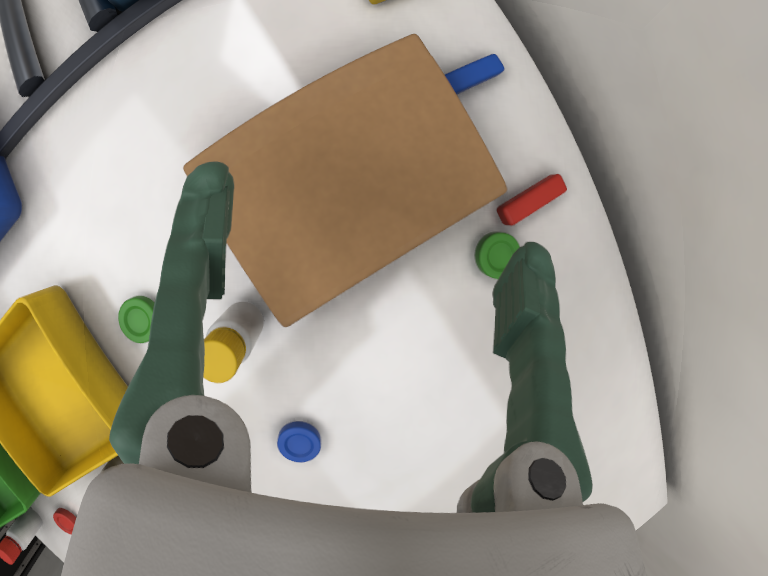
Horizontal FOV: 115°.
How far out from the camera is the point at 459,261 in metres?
0.243

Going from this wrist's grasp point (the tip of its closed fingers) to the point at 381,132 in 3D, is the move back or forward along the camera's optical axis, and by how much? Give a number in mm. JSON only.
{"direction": "forward", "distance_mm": 43}

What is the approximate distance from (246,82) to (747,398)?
1.390 feet

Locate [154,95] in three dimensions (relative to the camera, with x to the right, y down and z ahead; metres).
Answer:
(-0.146, -0.123, 0.192)

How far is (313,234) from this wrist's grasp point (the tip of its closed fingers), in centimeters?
5.8

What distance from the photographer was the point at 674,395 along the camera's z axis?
0.300m

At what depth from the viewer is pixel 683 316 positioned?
0.799ft

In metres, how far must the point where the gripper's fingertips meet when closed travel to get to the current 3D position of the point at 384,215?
0.054

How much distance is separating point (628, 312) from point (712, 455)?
0.651 feet

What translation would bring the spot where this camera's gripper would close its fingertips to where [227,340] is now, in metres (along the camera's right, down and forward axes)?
(-0.070, 0.044, 0.033)

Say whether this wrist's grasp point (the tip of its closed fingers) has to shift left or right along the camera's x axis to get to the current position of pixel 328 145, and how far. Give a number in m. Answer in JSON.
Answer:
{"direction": "left", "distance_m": 0.024}

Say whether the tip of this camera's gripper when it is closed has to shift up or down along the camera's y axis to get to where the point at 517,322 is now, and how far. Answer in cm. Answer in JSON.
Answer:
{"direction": "down", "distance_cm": 3.0}

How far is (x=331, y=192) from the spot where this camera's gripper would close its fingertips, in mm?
57

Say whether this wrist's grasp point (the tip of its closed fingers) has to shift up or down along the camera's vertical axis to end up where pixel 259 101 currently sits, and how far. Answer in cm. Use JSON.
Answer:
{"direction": "up", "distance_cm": 9.3}

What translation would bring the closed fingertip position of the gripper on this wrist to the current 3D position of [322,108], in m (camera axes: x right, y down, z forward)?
(-0.027, -0.068, 0.036)

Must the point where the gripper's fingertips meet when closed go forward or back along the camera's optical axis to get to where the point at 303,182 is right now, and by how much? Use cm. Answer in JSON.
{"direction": "forward", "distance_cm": 4.2}

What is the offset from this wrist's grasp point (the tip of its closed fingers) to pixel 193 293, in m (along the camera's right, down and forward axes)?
(-0.039, 0.021, -0.056)

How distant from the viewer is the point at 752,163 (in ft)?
0.410

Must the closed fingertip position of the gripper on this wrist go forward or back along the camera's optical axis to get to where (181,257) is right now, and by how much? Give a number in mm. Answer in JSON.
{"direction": "back", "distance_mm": 51}

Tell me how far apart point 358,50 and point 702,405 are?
40.7 cm
